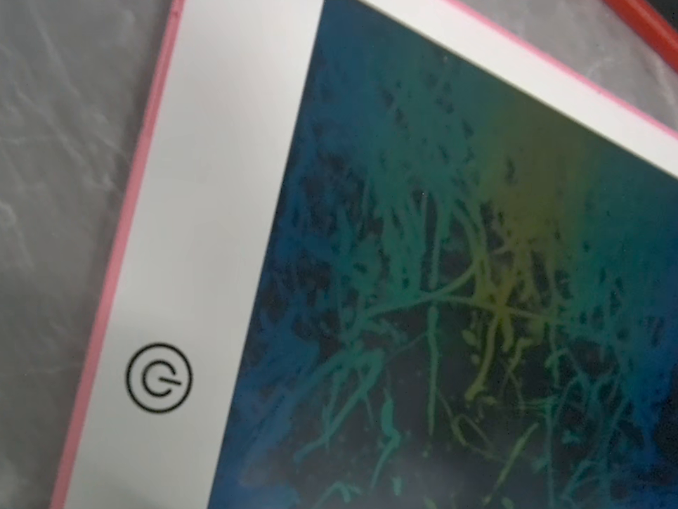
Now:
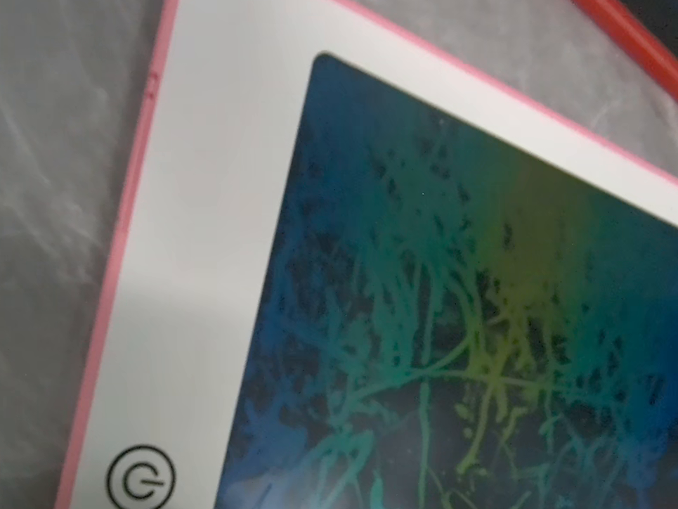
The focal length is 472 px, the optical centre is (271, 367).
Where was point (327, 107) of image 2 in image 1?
[338, 37]
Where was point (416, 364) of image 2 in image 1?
[424, 287]
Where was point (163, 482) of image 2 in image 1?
[180, 382]
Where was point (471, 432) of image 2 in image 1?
[478, 359]
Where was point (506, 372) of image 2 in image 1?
[512, 303]
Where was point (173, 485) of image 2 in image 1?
[189, 387]
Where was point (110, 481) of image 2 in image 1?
[130, 376]
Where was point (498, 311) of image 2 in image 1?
[502, 243]
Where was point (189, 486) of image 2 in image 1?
[205, 391]
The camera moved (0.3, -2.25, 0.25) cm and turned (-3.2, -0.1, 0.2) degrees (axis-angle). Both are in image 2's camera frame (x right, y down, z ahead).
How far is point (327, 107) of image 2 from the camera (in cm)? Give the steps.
Same point in image 1: (338, 37)
Lens distortion: small, but non-square pixels can throw off triangulation
Depth by eye ≈ 9.6 cm
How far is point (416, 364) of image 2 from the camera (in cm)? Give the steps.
Same point in image 1: (424, 287)
Lens distortion: small
With the camera's turn undone = (424, 287) rotated by (3.2, 0.1, -0.2) degrees = (426, 259)
Shift in y = 259 - 364 = -105 px
Pixels from centre = 259 - 367 = -108 px
Depth = (focal length × move down - pixels from centre × move ahead) / shift = (472 × (-2.25) - (-108) × 0.25) / (-105) = (-1062 - (-27)) / (-105) = -1035 / (-105) = 9.9 cm
